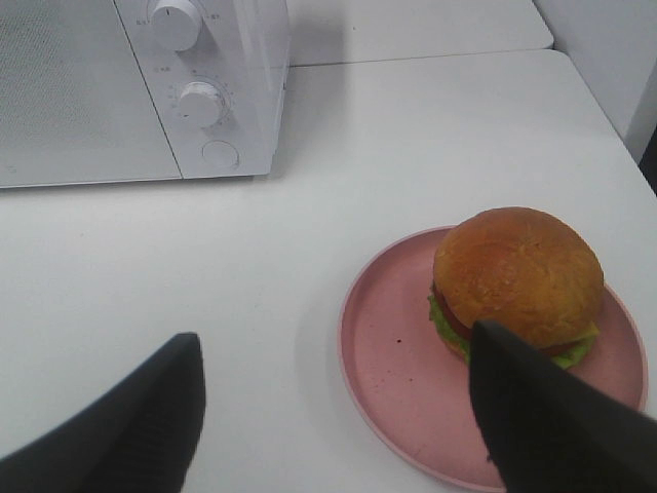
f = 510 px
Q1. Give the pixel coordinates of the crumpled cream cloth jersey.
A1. not in view

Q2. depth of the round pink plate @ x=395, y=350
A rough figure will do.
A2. around 0.39 m

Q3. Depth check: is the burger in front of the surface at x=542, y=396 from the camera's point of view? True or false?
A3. false

